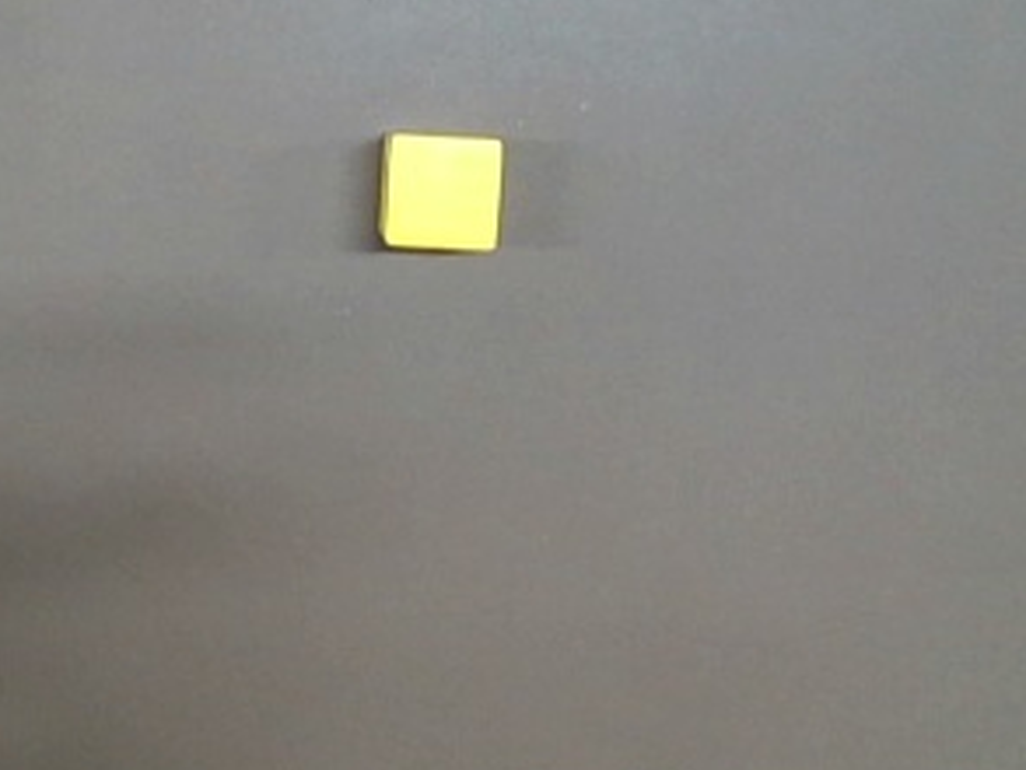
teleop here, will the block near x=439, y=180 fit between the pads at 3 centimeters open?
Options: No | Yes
No
